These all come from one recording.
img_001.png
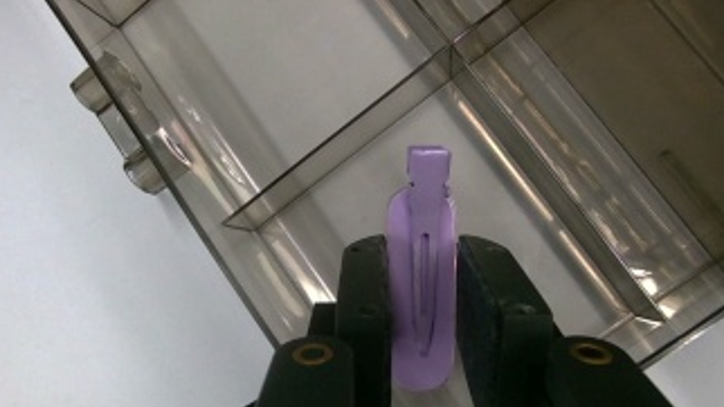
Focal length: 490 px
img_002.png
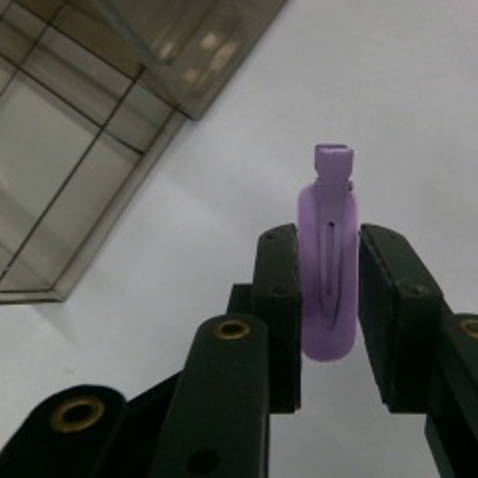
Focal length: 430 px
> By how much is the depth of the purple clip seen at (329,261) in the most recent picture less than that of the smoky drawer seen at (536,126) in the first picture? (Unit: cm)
3.1 cm
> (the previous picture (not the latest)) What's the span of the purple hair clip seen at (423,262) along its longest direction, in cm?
4.5 cm
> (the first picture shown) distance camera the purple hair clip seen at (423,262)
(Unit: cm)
8.9 cm
